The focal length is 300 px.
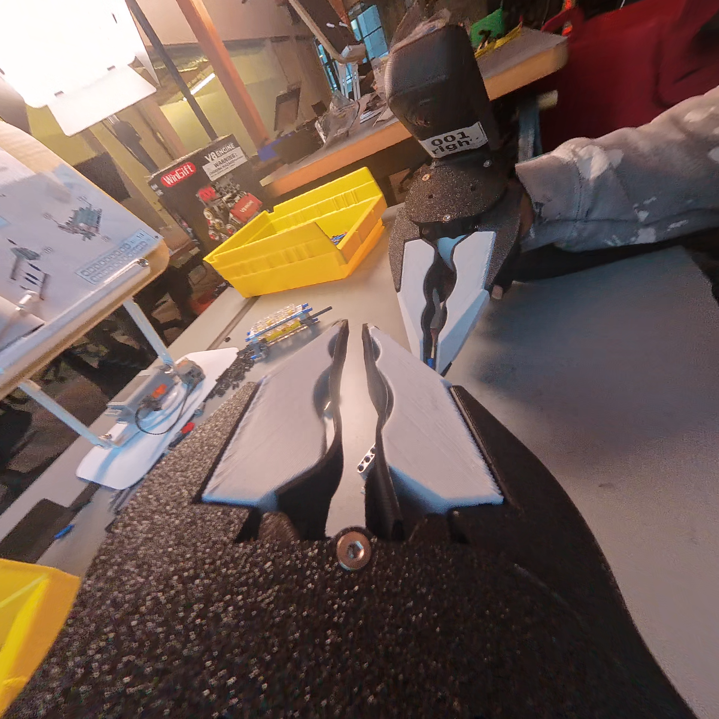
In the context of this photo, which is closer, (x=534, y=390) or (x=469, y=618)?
(x=469, y=618)

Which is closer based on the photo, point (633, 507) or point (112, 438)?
point (633, 507)

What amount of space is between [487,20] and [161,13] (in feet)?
15.12

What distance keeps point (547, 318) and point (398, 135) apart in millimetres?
498

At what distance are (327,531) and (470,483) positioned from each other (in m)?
0.17

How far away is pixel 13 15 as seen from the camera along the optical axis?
42.0cm

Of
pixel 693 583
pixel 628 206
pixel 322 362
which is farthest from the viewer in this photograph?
pixel 628 206

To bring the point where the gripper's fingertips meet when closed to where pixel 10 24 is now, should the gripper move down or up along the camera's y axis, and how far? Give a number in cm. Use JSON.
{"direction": "up", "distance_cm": 45.8}

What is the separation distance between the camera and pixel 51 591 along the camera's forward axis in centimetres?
21.4

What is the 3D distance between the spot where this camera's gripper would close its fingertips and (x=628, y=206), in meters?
0.26

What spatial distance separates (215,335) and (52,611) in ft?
1.35

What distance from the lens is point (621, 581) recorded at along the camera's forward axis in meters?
0.14

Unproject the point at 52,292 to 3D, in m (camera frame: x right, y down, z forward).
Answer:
(-0.318, -0.069, 0.312)

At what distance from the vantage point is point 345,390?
0.31 meters

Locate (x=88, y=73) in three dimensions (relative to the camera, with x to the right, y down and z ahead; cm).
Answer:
(-47.8, -50.6, 53.3)

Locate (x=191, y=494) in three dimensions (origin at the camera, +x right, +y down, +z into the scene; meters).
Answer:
(-0.036, 0.029, 0.065)

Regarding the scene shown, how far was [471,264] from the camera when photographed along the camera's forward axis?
200 millimetres

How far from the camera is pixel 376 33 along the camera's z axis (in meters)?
4.70

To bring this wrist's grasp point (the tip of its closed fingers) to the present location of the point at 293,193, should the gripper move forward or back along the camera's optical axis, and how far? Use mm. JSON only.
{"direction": "forward", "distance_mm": 584}

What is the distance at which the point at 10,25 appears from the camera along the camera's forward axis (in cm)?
42.5

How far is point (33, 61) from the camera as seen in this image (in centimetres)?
47.2

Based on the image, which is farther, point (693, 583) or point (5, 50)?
point (5, 50)

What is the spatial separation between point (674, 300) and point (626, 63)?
2.677ft

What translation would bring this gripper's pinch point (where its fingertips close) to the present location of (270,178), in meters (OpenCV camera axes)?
(-0.228, -0.451, 0.625)

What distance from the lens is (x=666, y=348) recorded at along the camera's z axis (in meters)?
0.20

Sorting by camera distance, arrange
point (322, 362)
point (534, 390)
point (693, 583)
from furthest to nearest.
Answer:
point (534, 390) → point (693, 583) → point (322, 362)

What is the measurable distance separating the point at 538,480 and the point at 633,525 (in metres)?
0.14
